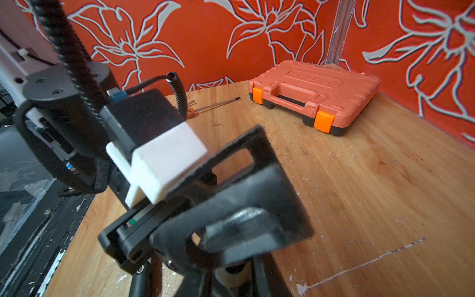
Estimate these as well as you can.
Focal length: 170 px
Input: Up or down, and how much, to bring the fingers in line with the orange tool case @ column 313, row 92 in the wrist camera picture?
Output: I'd say 16 millimeters up.
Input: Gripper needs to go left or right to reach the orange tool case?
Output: Looks like right.
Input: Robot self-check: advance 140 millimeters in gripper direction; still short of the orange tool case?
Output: Yep.
